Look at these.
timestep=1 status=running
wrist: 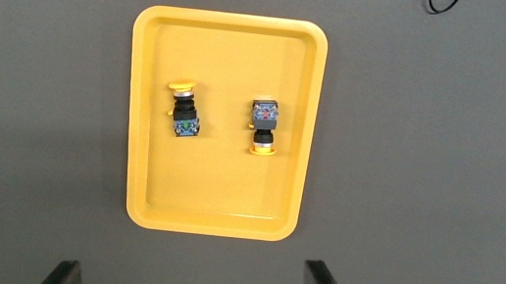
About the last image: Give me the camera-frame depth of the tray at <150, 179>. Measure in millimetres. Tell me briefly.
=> Its depth is about 603 millimeters.
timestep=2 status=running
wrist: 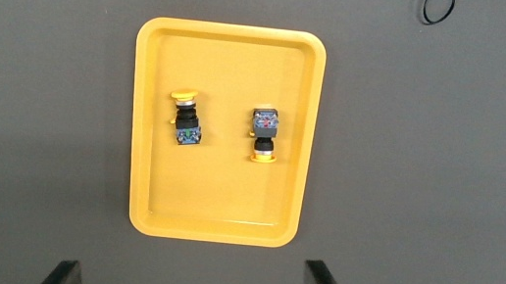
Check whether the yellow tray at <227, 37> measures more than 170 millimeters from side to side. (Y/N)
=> Y
